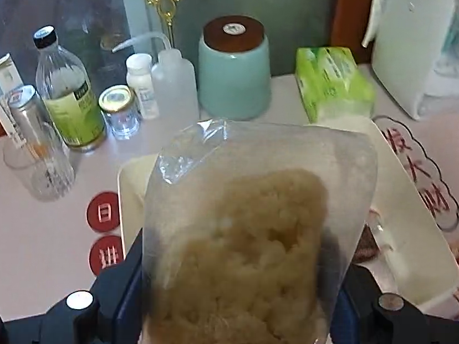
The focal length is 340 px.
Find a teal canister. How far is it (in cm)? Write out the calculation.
Pixel: (233, 45)
Edges: (198, 67), (269, 67)
Span in pixels = 269 - 198 = 71 px
Actual span ≈ 10.0 cm
Depth = focal length * actual span / span in pixels = 340 * 10.0 / 71 = 47.9 cm
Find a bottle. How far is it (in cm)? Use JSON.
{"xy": [61, 75], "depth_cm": 39.9}
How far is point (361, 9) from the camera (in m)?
0.541
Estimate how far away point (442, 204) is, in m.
0.415
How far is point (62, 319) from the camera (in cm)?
6.7
